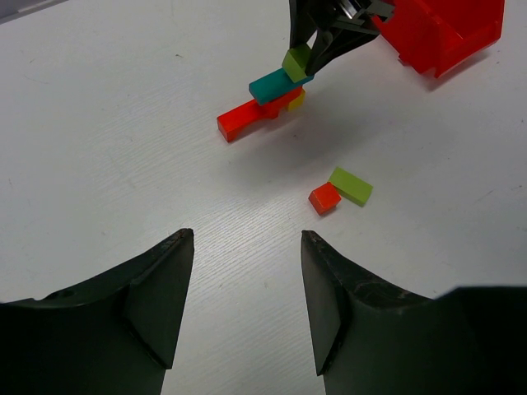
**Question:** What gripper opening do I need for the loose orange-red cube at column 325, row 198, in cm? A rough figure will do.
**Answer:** 3 cm.

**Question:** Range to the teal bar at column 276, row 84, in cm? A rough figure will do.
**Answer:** 36 cm.

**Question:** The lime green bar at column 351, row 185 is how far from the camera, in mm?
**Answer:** 380 mm.

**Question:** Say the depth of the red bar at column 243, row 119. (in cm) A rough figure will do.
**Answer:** 39 cm.

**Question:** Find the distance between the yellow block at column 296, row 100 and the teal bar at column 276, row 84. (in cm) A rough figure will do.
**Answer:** 6 cm.

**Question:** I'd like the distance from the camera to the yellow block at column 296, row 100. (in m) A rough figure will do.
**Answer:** 0.41 m.

